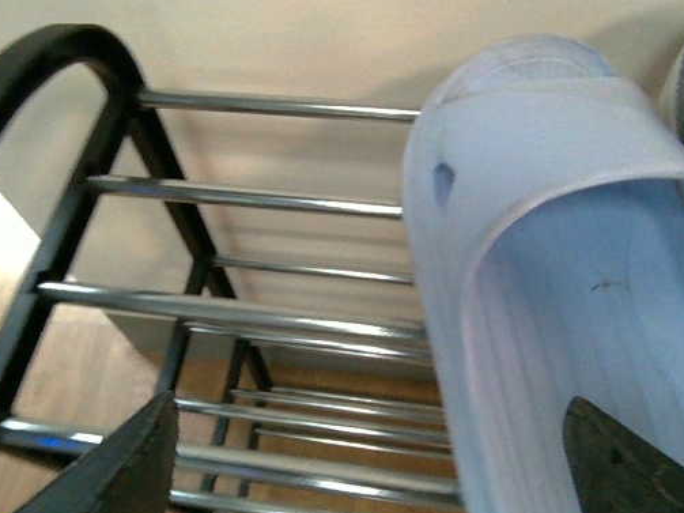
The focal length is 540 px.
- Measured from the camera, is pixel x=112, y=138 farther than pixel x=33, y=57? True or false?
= True
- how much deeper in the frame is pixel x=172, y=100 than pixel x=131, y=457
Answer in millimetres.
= 188
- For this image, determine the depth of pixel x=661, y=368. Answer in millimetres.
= 173
